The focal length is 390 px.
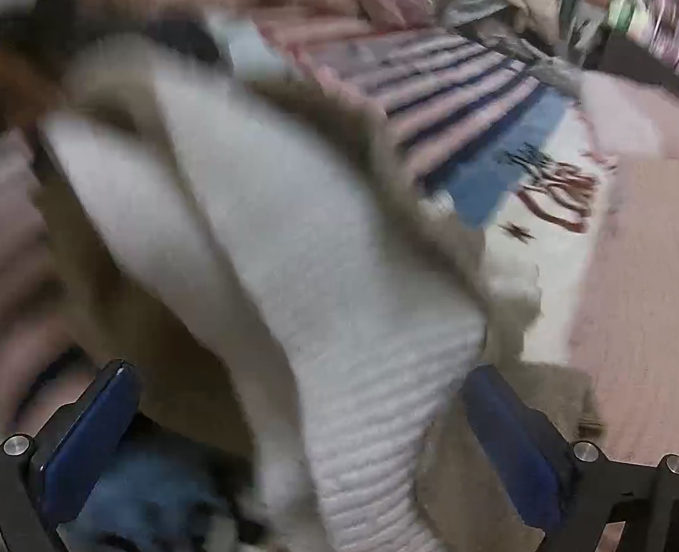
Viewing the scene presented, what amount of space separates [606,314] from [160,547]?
35.0cm

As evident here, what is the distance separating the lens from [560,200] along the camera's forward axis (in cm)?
43.8

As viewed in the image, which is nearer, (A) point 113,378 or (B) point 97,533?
(A) point 113,378

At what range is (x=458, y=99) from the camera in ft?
2.024

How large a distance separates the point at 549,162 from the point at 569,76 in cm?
60.8

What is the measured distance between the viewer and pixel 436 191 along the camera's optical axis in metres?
0.395

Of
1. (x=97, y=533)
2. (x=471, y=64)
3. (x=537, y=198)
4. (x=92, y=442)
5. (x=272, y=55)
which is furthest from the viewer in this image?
(x=471, y=64)

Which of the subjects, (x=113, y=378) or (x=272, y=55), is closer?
(x=113, y=378)

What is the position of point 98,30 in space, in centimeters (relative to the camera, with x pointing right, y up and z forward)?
(-12.1, 12.6, 13.9)

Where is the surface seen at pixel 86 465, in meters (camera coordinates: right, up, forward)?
(-0.059, -0.047, 0.070)

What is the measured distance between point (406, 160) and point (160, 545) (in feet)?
1.402

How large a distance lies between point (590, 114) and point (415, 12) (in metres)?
0.551

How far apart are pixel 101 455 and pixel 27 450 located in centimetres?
2.4

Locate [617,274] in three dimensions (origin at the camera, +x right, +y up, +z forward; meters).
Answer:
(0.263, -0.003, 0.295)

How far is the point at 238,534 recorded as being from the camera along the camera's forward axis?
0.532 ft

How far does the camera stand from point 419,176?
411mm

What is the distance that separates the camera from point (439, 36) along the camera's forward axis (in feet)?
3.239

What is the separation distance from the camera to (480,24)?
1415 millimetres

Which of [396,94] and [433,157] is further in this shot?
[396,94]

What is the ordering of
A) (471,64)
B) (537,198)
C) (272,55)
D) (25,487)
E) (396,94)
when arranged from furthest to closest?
(471,64), (396,94), (537,198), (272,55), (25,487)

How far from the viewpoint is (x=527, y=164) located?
49.0cm

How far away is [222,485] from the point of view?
177 mm

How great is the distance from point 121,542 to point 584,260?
1.519ft
